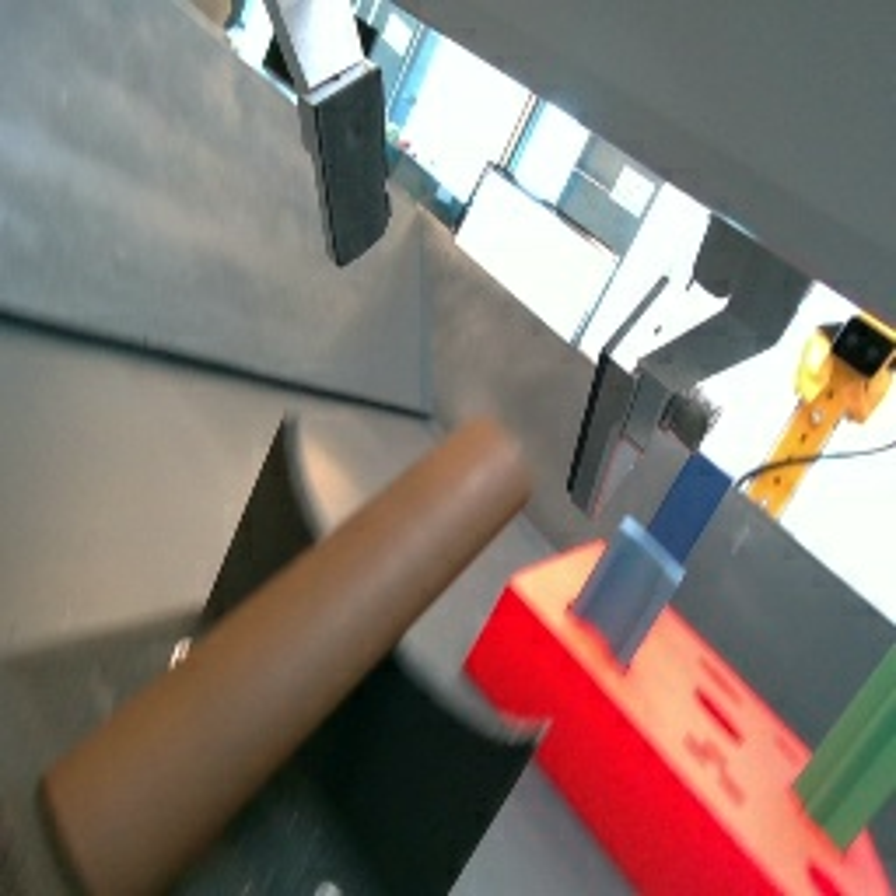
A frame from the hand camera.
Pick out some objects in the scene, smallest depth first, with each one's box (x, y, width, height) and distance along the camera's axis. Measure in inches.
brown cylinder: [42, 420, 486, 476]; 4.7 in
black curved holder: [175, 420, 361, 476]; 6.7 in
red block with slots: [466, 546, 426, 350]; 10.1 in
green plastic peg: [794, 648, 102, 202]; 11.9 in

